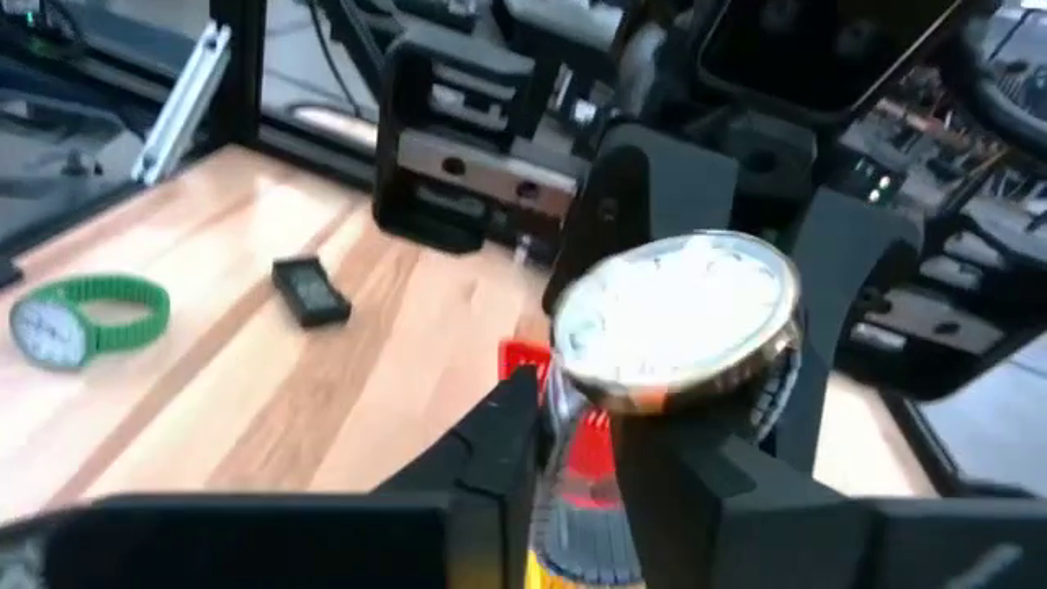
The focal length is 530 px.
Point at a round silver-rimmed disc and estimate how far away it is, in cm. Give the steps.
Location: (674, 318)
Opposite edges: (556, 358), (798, 282)
Span in pixels = sqrt((798 - 556)^2 + (358 - 282)^2) = 254 px
Real span: about 4.0 cm
Distance from the camera = focal length * real span / span in pixels = 530 * 4.0 / 254 = 8.3 cm
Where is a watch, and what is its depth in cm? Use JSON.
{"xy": [59, 341], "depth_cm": 28.1}
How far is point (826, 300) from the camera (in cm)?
11.1
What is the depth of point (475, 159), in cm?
13.7
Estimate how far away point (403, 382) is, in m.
0.363
